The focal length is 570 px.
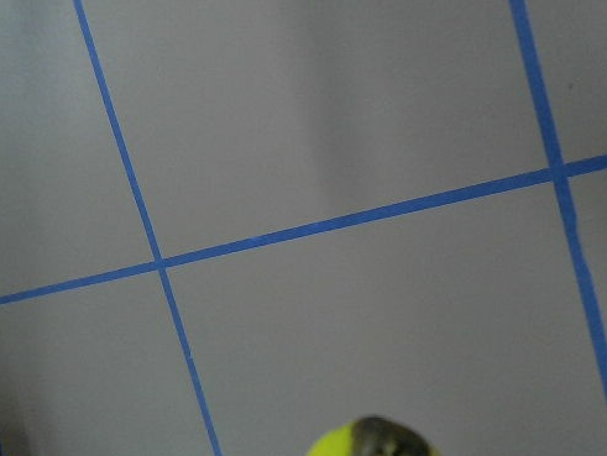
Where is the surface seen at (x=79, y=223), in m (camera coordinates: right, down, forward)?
(-0.254, -0.006, 0.645)

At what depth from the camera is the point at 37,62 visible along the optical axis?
624mm

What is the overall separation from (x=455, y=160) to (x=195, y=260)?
27.8cm

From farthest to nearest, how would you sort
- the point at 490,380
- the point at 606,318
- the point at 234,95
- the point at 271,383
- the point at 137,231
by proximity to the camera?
the point at 137,231 → the point at 271,383 → the point at 234,95 → the point at 490,380 → the point at 606,318

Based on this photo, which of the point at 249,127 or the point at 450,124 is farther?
the point at 249,127

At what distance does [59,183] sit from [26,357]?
0.254 m

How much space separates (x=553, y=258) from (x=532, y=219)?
33mm

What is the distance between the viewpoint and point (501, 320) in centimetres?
45.4

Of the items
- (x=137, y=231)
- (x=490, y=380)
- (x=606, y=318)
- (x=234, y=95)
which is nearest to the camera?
(x=606, y=318)

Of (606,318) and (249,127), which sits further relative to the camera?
(249,127)

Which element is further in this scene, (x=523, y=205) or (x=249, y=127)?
(x=249, y=127)

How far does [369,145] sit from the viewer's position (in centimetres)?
47.4

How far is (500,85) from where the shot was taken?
42.0 centimetres

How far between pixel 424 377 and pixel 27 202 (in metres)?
0.499

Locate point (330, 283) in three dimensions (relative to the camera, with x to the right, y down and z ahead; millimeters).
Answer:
(25, 50, 516)

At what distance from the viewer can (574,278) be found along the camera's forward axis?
1.389 feet

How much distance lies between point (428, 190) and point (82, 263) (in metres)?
0.413

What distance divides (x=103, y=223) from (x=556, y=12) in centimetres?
48.1

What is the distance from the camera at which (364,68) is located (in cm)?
46.2

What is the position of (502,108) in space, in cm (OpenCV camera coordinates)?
(14.6, -8.8, 42.2)

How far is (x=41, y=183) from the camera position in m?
0.660

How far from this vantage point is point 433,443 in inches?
19.75

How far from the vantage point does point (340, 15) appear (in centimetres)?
46.2
